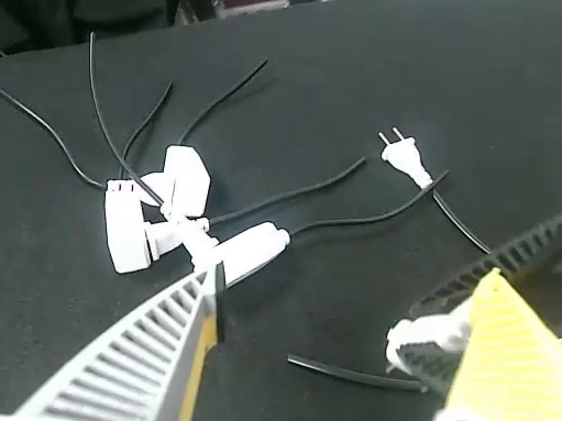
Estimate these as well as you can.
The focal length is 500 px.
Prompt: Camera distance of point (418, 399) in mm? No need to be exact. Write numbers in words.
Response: Two hundred fifty-eight millimetres.

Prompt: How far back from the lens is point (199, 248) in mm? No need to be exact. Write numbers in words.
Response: Two hundred eighty-three millimetres.

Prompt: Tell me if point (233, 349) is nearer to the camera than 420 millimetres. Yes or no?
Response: Yes.

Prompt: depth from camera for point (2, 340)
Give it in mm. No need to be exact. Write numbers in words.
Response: Two hundred sixty-four millimetres.

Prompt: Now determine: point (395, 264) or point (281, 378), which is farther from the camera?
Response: Point (395, 264).

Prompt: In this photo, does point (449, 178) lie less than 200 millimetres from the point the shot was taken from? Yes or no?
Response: No.

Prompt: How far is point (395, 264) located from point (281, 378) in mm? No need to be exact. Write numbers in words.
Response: Ninety-six millimetres.

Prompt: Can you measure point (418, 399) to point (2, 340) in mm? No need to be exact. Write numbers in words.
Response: Two hundred eighteen millimetres.

